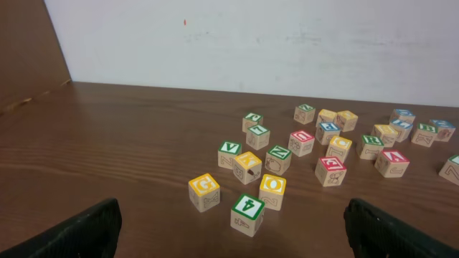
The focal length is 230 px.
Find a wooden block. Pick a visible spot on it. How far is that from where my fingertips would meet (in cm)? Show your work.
Where the fingertips would meet: pixel (228, 211), depth ≈ 9.5 cm
Wooden block: pixel (273, 183), depth ≈ 29.4 cm
Forward = object depth − fingertip depth = 29.4 − 9.5 = 19.9 cm
Right of the fingertips ≈ 5.4 cm
Down from the fingertips ≈ 3.5 cm
Distance = √(forward² + right² + down²) = √(19.9² + 5.4² + 3.5²) = 20.9 cm
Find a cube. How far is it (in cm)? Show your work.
Pixel: (330, 168)
Opposite edges: (315, 172), (346, 172)
Apparent span = 346 − 315 = 31 px
True span ≈ 4.2 cm
Depth = focal length × true span ÷ apparent span = 230 × 4.2 ÷ 31 = 31.2 cm
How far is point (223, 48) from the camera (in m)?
0.568
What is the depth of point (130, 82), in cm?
64.9
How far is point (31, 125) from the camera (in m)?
0.460
